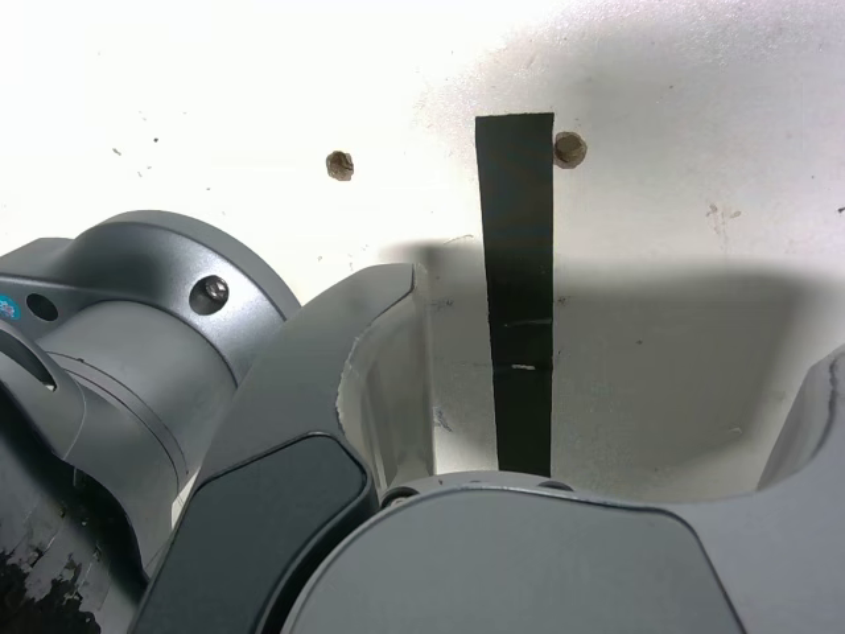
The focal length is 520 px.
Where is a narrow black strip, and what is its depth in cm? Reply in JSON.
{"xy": [515, 141], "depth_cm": 13.5}
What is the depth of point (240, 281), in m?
0.168
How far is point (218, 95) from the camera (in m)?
0.147
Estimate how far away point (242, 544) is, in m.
0.062
